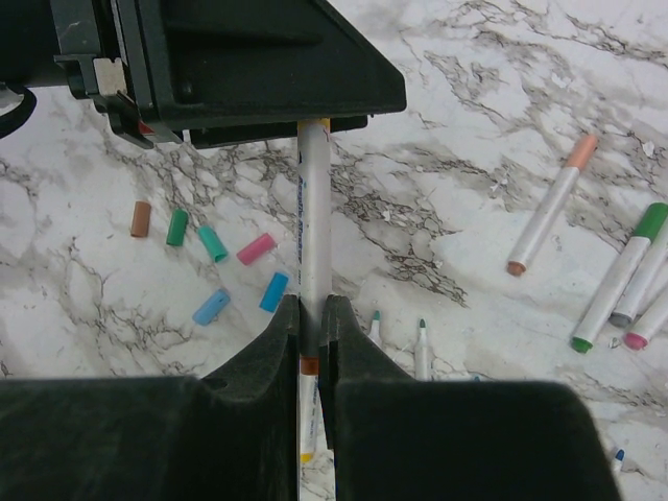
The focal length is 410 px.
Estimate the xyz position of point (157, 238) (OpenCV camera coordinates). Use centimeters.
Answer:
(-15.4, -1.2, 35.2)

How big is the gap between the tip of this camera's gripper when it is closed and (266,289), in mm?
181

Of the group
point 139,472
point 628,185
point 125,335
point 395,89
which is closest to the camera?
point 139,472

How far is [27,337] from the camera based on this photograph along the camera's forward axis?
13.71 inches

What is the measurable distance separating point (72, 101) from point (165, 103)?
1.238 feet

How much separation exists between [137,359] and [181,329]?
4.3cm

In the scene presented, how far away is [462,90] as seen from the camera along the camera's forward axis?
13.50 inches

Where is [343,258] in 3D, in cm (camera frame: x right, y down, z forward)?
(0.6, 0.5, 32.5)

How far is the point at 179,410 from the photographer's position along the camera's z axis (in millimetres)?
33

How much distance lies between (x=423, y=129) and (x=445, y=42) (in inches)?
3.40

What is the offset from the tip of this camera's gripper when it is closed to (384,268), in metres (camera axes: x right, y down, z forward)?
(0.044, -0.006, 0.169)

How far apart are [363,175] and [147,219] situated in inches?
7.48

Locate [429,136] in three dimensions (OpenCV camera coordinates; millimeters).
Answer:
(77, -96, 338)

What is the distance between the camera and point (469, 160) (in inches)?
12.92

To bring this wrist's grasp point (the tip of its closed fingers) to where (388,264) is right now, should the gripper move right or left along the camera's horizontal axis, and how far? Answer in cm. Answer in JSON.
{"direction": "right", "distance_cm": 4.8}

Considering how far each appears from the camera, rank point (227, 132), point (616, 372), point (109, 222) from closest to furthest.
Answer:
point (227, 132)
point (616, 372)
point (109, 222)

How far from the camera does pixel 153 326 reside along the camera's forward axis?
334 millimetres

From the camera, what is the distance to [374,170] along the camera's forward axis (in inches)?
13.29

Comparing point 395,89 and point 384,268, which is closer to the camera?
point 395,89

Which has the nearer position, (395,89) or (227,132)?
(395,89)

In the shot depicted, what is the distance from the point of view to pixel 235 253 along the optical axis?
1.111 ft

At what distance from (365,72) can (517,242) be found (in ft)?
0.716

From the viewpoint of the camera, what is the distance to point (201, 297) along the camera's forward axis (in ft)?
1.096

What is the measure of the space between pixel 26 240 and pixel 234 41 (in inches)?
14.10

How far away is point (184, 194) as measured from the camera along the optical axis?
358 millimetres

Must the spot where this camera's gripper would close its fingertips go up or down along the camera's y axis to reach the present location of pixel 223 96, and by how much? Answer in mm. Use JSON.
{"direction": "up", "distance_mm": 65}

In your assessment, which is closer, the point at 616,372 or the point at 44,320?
the point at 616,372
